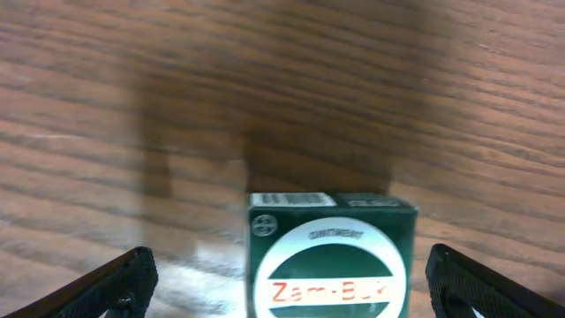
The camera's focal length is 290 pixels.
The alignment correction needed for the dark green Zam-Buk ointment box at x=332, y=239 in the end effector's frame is 2 cm to the right and 0 cm up.
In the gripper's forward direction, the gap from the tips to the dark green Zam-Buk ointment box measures 1 cm.
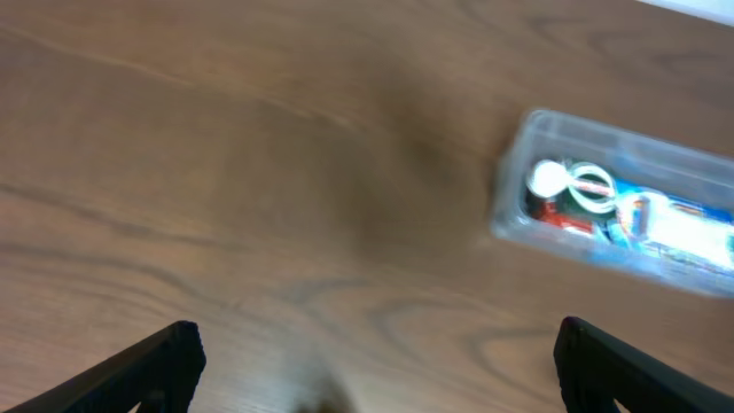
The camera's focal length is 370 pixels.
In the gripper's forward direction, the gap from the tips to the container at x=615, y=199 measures 29 cm.
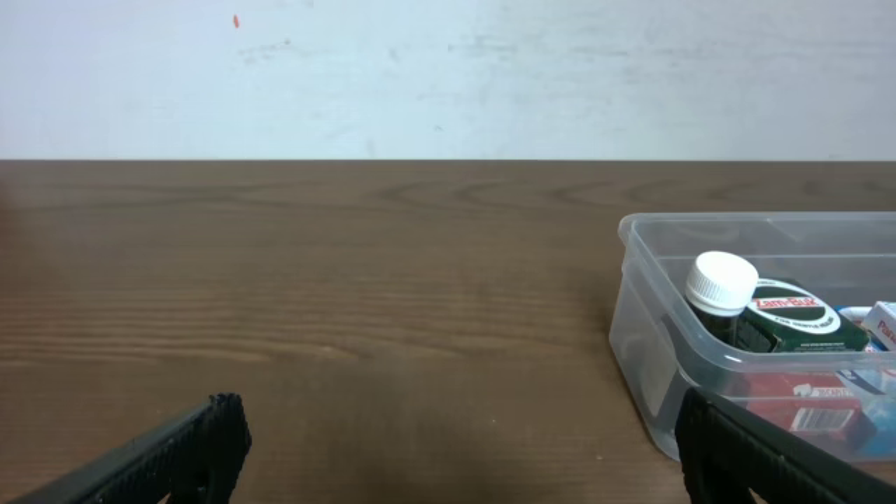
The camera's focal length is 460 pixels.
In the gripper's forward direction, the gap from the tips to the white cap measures 13 cm.
